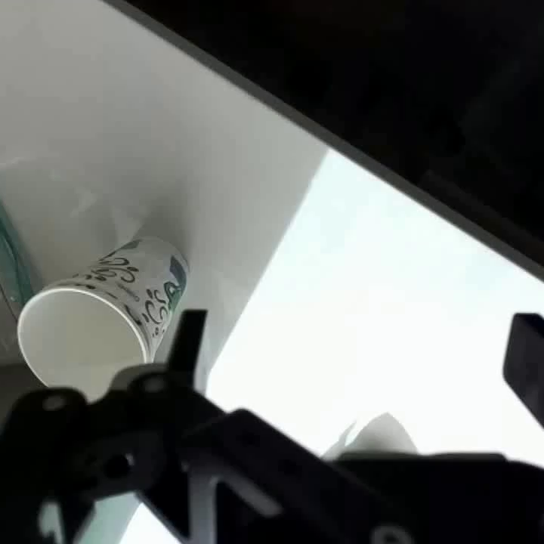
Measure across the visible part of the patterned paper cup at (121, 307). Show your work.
Real size ≈ 13.8 cm
Endpoints: (32, 371), (186, 262)
Size in pixels = √((186 - 32)² + (371 - 262)²) = 189 px
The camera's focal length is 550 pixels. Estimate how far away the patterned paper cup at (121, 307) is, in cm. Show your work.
Depth = focal length · real size / size in pixels = 550 · 13.8 / 189 = 40.2 cm
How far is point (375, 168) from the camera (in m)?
0.399
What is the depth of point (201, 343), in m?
0.138
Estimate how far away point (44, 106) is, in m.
0.419
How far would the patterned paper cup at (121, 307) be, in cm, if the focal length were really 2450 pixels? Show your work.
Depth = focal length · real size / size in pixels = 2450 · 13.8 / 189 = 178.9 cm
